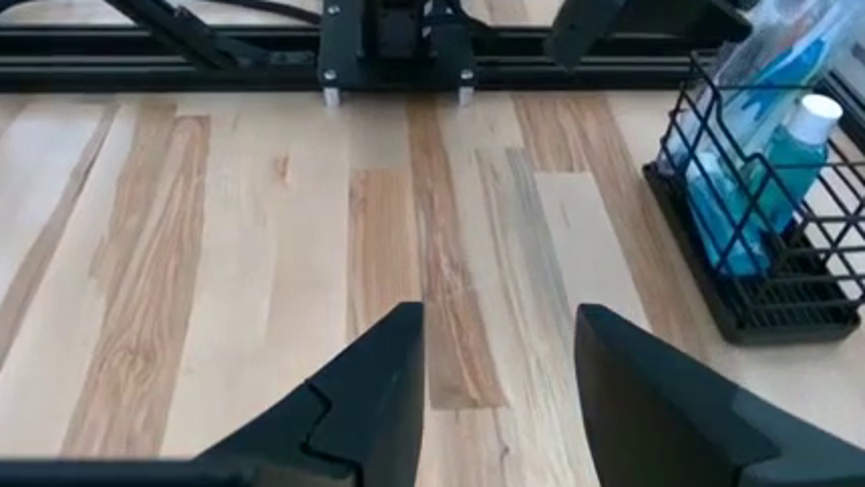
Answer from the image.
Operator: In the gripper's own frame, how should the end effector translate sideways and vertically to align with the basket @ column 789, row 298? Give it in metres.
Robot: right 0.196 / down 0.124
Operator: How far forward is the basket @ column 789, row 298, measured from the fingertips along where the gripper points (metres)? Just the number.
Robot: 0.246
